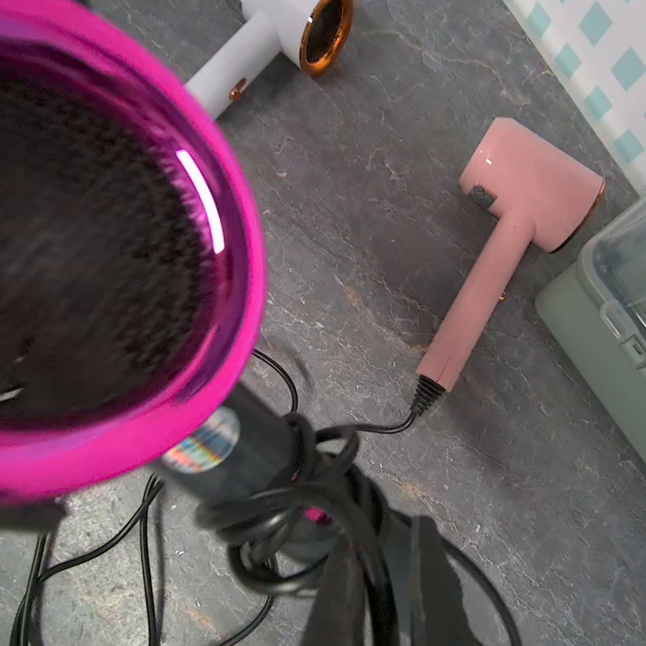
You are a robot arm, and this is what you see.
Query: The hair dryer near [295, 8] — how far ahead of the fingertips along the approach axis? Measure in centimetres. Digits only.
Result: 37.7
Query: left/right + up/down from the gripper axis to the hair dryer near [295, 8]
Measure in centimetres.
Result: 7.4 to the left / 15.2 up
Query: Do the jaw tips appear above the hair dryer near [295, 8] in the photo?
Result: no
